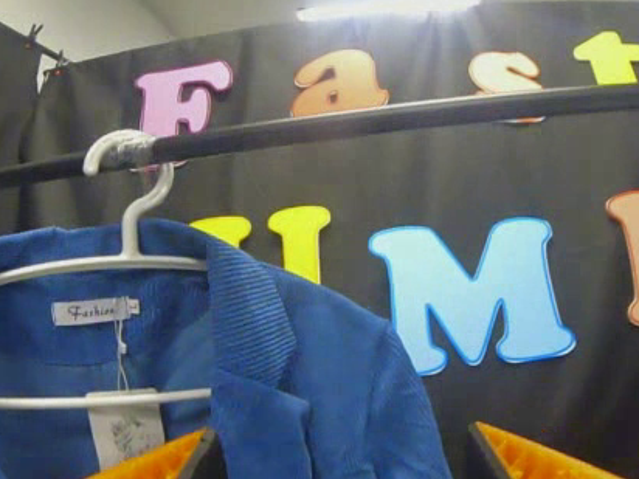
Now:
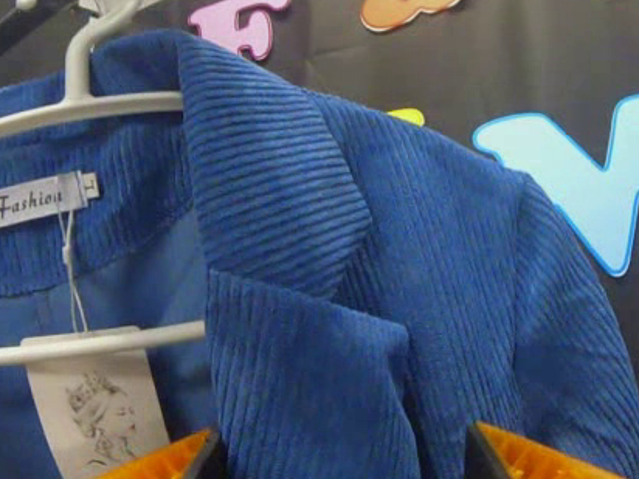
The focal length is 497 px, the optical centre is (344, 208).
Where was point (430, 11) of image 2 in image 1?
[352, 117]
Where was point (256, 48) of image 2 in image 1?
[194, 124]
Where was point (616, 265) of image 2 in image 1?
[472, 357]
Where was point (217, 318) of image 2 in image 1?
[220, 393]
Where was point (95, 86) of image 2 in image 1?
[141, 247]
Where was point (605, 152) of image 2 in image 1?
[477, 266]
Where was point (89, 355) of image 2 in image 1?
[128, 405]
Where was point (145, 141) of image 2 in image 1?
[170, 285]
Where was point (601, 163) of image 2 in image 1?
[471, 274]
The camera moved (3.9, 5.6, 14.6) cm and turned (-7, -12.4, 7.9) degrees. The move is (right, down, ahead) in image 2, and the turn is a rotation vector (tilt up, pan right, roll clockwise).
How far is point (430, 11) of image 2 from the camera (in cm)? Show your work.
Same point in image 1: (352, 117)
Lens distortion: too large to triangulate
Estimated depth ≈ 88.0 cm
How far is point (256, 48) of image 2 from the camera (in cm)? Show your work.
Same point in image 1: (194, 124)
Lens distortion: too large to triangulate
Estimated depth ≈ 102.3 cm
